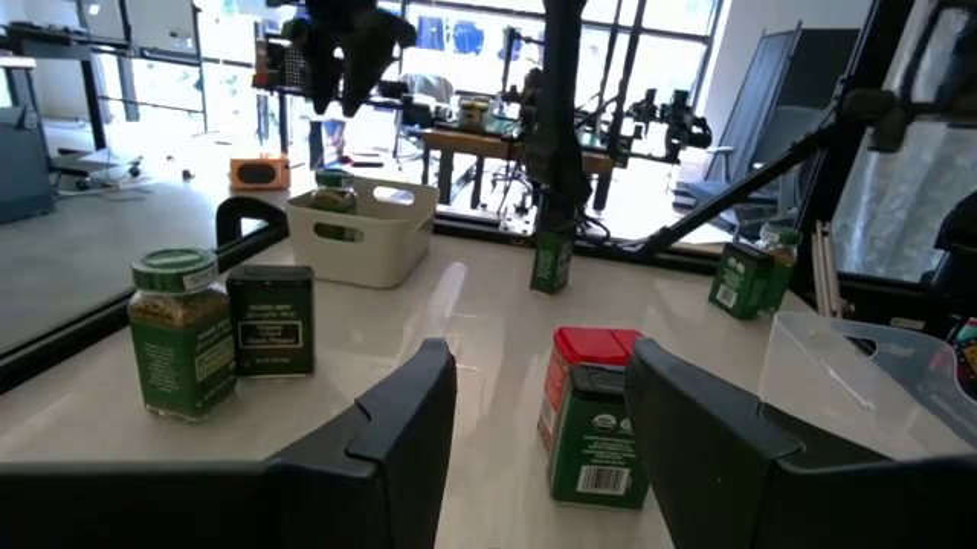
1. To approach the green-lidded jar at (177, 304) from the side away from the red lid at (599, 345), do I come in from the left or right, in the camera view?
Left.
2. From this camera angle, which side of the red lid should you avoid searching to find the green-lidded jar: right or left?
Right.
